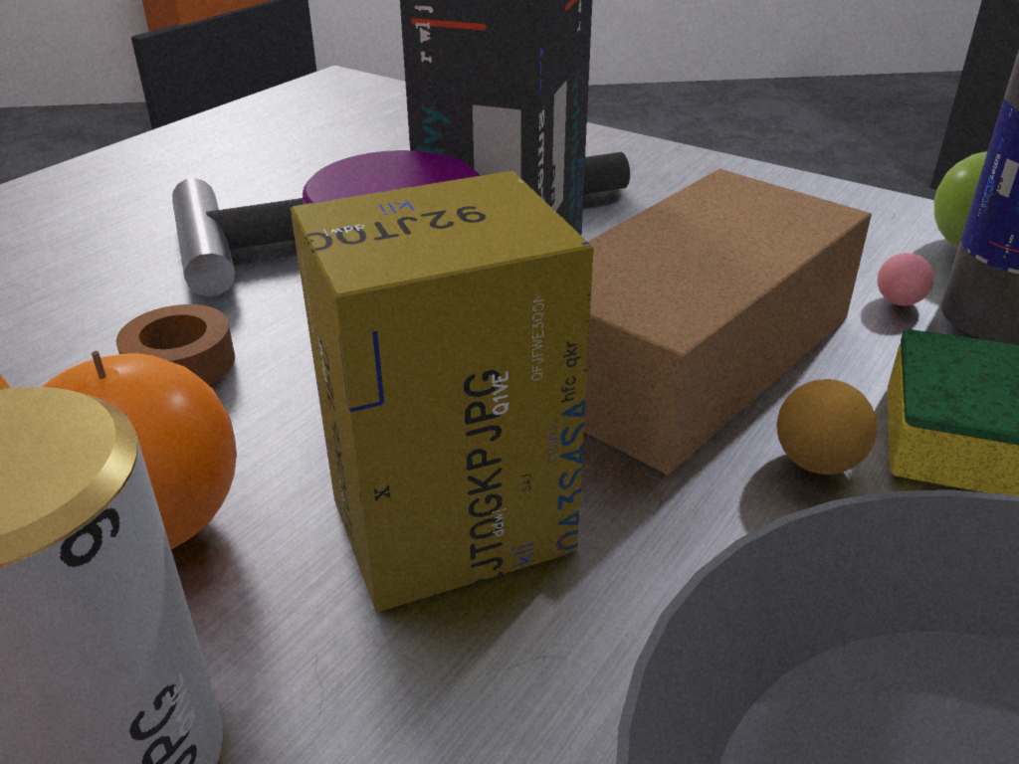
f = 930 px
Say how much deeper the ball at (906, 279) sits than the surface at (337, 211).
~18.9 cm.
Say how much deeper the surface at (232, 345) sits than the box at (711, 308).
~7.8 cm.
Say how much deeper the surface at (330, 30) sits than the surface at (505, 412).
~260.6 cm.
Say how much deeper the surface at (125, 145) sits than the surface at (698, 472).
~31.2 cm.
